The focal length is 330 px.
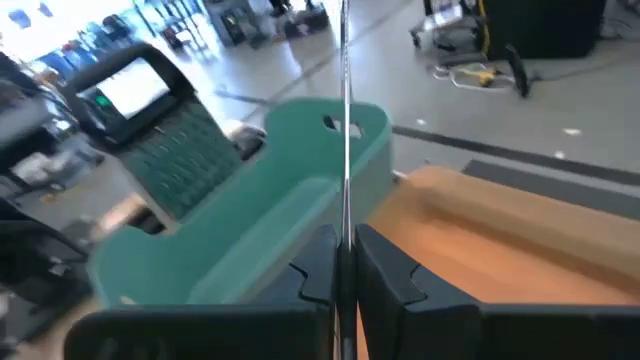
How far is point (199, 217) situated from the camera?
36.3cm

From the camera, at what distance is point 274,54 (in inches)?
152.60

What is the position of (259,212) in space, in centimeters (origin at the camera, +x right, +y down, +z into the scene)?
(-7.3, 3.9, 41.2)

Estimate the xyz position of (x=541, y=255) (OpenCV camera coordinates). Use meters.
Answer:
(0.186, 0.061, 0.266)

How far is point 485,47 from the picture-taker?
2076 mm

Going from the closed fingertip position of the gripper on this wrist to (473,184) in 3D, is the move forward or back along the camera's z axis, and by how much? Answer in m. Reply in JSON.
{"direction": "forward", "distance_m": 0.172}

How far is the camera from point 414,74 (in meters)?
2.361

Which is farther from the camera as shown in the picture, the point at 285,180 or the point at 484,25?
the point at 484,25

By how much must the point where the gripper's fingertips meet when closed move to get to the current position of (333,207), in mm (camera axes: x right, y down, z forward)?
(2, 1, 134)

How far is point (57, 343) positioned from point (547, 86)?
2.211 metres

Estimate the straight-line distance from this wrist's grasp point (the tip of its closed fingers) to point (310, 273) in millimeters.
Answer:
41

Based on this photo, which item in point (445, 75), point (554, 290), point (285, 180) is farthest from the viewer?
point (445, 75)

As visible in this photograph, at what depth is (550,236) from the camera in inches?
10.03

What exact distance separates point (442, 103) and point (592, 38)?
84.5cm

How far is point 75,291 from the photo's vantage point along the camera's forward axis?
16.66 inches

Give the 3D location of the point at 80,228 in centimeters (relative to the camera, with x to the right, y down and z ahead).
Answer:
(-39.7, 7.9, 53.9)

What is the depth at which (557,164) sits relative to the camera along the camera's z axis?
1366 mm

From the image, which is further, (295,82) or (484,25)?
(295,82)

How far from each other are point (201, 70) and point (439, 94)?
358.3cm

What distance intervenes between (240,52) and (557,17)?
12.229ft

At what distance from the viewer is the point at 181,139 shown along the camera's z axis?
1.156 feet

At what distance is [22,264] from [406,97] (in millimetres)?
2129

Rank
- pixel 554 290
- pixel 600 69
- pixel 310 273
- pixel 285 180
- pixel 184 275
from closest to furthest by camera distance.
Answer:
1. pixel 310 273
2. pixel 554 290
3. pixel 184 275
4. pixel 285 180
5. pixel 600 69

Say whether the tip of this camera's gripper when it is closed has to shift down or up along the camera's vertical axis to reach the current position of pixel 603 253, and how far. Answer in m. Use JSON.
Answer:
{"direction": "down", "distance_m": 0.033}

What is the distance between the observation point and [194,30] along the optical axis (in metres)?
4.960

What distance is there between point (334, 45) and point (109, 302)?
3.512m

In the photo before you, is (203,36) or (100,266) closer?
(100,266)
